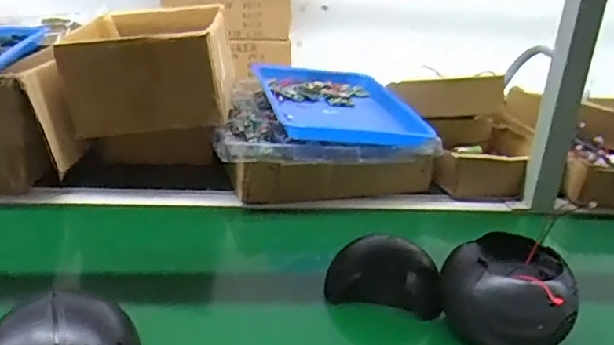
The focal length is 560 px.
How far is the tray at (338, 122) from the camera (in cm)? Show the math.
Opposite edges: (252, 67), (436, 137)
Actual size ≈ 34.9 cm
Size in pixels = √((436 - 252)² + (137 - 67)²) = 197 px
Depth = focal length · actual size / size in pixels = 560 · 34.9 / 197 = 99.2 cm
